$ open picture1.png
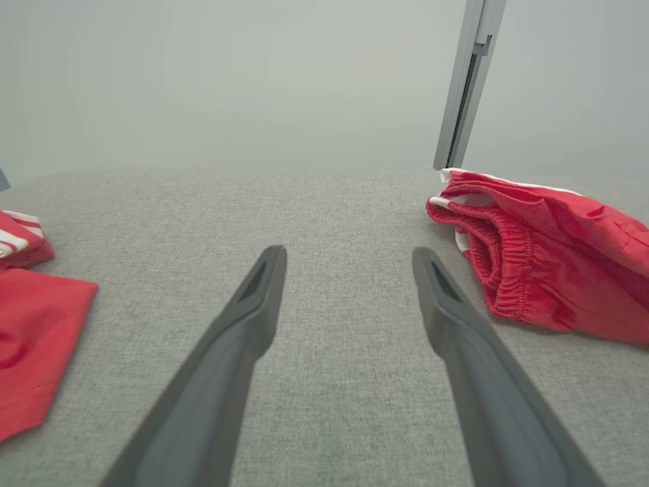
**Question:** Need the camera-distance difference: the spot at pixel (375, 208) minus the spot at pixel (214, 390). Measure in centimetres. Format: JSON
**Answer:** {"answer_cm": 24.7}

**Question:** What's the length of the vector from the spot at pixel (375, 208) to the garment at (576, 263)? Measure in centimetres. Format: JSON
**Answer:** {"answer_cm": 17.5}

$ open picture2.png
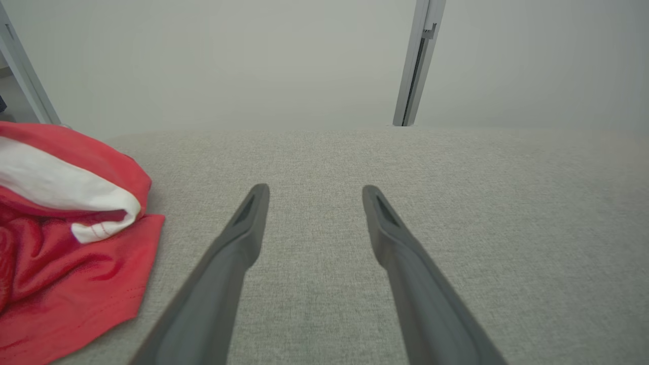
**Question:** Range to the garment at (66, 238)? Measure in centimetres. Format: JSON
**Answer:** {"answer_cm": 16.5}

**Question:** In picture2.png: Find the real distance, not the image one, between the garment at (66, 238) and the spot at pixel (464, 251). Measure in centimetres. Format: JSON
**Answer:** {"answer_cm": 29.5}

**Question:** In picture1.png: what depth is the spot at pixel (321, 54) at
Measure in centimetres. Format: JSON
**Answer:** {"answer_cm": 59.0}

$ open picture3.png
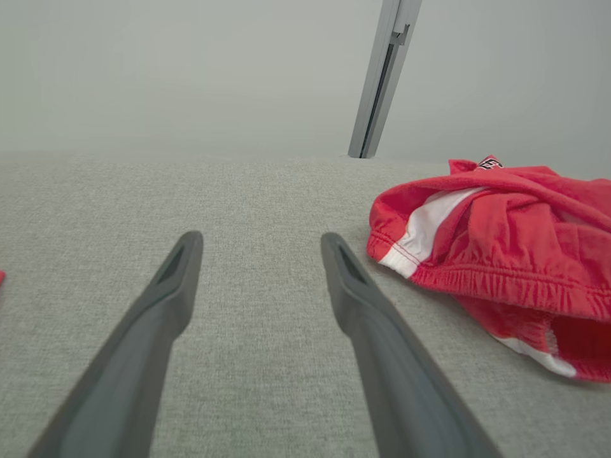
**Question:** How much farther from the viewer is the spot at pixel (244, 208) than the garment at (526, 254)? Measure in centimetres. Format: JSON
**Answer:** {"answer_cm": 9.5}

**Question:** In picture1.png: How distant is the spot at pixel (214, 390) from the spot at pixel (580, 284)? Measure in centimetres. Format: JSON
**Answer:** {"answer_cm": 19.6}

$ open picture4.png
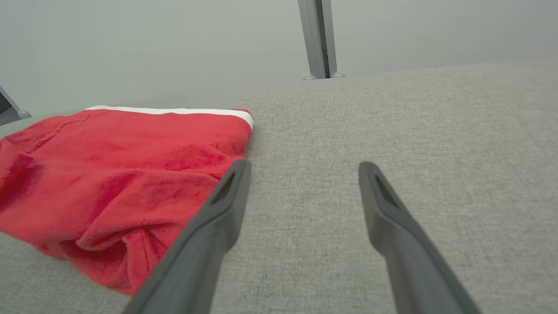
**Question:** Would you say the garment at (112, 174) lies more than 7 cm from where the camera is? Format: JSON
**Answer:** {"answer": true}

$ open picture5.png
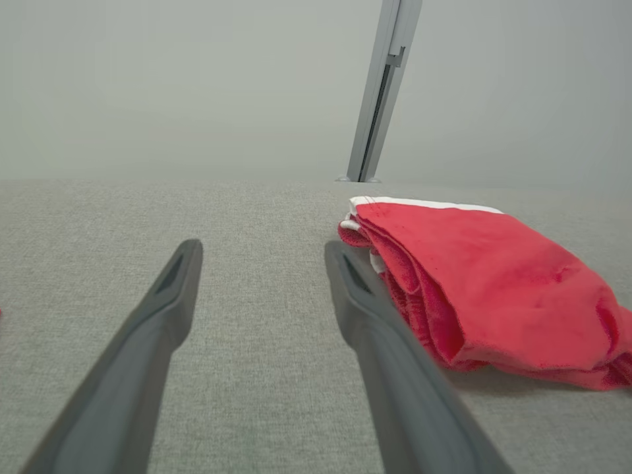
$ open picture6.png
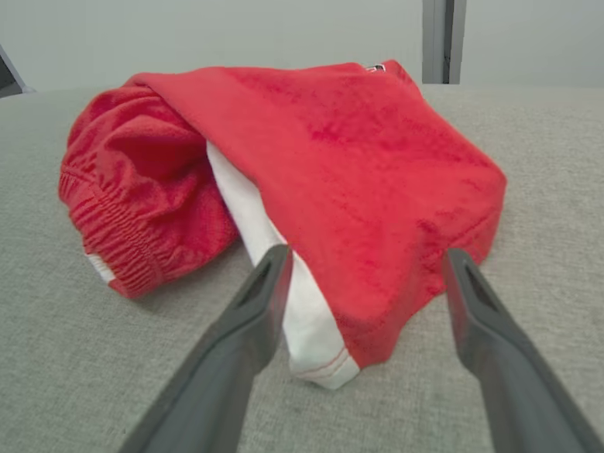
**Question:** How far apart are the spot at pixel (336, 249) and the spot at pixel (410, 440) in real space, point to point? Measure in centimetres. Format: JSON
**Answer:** {"answer_cm": 7.0}

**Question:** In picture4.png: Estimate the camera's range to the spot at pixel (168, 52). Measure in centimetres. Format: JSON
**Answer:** {"answer_cm": 69.5}

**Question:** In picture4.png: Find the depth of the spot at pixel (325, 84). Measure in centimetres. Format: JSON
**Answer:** {"answer_cm": 33.6}

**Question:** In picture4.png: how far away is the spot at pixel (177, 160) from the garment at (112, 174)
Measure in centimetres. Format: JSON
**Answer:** {"answer_cm": 4.0}

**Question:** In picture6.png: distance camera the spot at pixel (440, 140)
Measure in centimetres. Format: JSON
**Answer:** {"answer_cm": 17.1}

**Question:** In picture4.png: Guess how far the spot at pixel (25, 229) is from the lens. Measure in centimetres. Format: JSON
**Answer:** {"answer_cm": 14.6}

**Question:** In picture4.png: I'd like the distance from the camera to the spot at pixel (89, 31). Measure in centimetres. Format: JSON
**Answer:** {"answer_cm": 71.0}

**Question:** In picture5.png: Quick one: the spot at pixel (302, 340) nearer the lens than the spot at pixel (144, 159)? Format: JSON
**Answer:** {"answer": true}

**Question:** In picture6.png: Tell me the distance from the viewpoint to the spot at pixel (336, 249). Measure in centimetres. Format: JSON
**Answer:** {"answer_cm": 14.1}

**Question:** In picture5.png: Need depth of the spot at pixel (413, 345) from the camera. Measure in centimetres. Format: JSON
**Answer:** {"answer_cm": 7.1}

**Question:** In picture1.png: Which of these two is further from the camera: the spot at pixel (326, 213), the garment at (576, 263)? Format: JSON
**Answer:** {"answer": "spot at pixel (326, 213)"}

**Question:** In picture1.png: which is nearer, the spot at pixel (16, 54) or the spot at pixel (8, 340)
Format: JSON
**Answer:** {"answer": "spot at pixel (8, 340)"}

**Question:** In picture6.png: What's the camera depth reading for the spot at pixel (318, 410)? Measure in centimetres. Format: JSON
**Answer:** {"answer_cm": 13.1}

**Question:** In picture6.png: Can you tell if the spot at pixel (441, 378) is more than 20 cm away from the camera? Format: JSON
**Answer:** {"answer": false}

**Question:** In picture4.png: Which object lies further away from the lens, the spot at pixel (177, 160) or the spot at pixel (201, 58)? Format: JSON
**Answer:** {"answer": "spot at pixel (201, 58)"}

